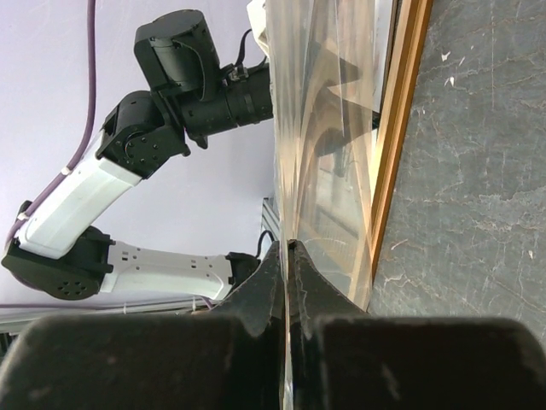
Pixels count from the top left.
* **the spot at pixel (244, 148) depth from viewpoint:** 90.2 cm
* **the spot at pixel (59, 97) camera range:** 76.8 cm
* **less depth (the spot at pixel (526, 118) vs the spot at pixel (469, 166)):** the spot at pixel (526, 118)
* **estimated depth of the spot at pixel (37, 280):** 48.4 cm
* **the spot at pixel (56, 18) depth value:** 71.6 cm
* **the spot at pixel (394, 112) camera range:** 37.4 cm
